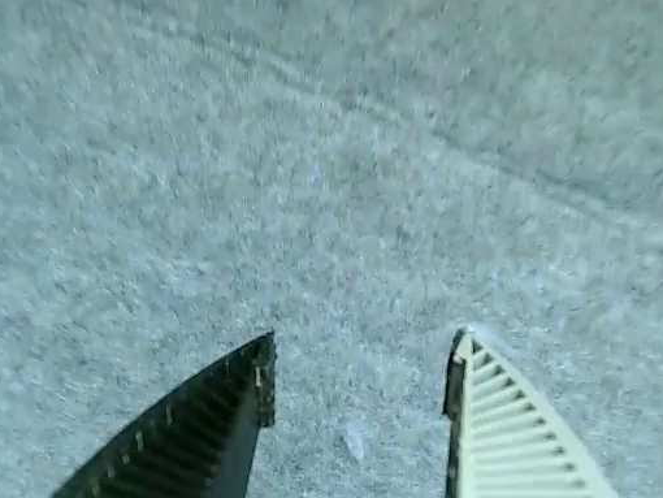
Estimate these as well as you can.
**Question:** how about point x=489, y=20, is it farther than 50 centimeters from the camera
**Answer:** No

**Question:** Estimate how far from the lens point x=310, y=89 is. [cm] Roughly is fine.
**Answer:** 20 centimeters

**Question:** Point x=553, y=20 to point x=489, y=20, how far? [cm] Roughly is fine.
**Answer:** 2 centimeters

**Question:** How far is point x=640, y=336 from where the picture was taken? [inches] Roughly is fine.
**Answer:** 8 inches

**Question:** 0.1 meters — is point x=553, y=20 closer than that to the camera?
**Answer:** No

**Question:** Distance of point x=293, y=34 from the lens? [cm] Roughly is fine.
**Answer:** 20 centimeters

